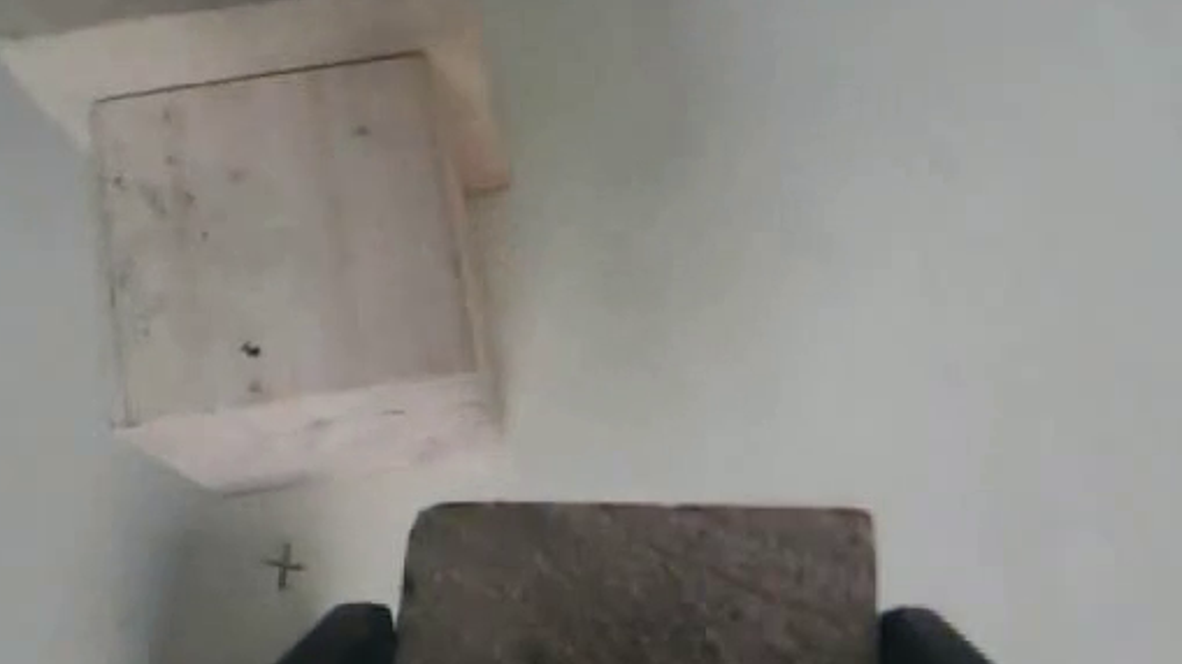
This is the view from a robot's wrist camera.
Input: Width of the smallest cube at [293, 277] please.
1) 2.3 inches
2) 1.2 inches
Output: 1)
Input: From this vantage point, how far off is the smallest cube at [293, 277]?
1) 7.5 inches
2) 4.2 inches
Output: 1)
